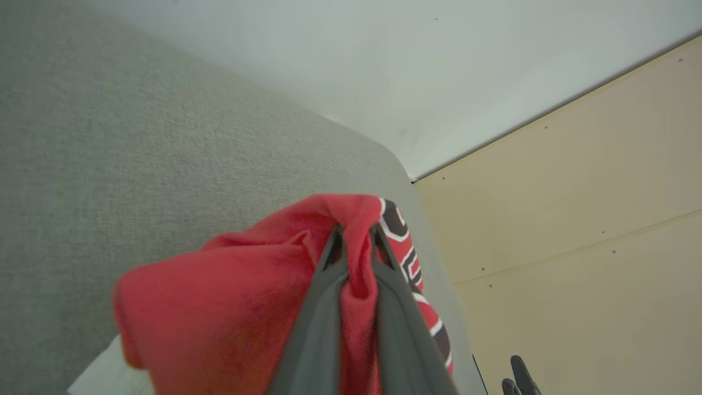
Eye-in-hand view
Comparing the spot at pixel <82, 124> and the spot at pixel <207, 175>, the smaller distance from the camera belongs to the spot at pixel <82, 124>.
Measured point to point, the spot at pixel <66, 140> and the spot at pixel <157, 82> are 4.1 inches apart.
From the lens, the spot at pixel <79, 93> is about 7.1 inches away.
Seen from the camera, the spot at pixel <307, 181> lies at a depth of 12.7 inches.
In the real scene, the spot at pixel <68, 71> and the spot at pixel <82, 124> are separated by 2.0 inches, point to point.
